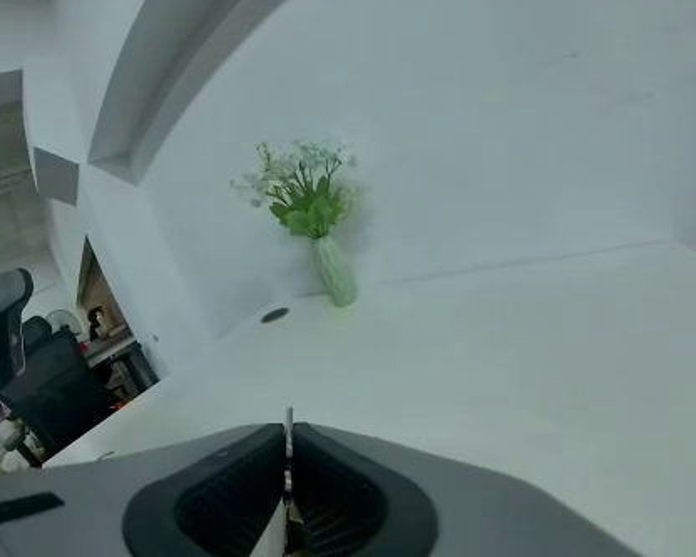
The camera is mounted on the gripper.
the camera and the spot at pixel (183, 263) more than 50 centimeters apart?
yes
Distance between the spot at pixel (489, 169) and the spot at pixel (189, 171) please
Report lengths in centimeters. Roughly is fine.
73 centimeters
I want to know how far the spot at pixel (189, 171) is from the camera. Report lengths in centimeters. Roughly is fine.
63 centimeters
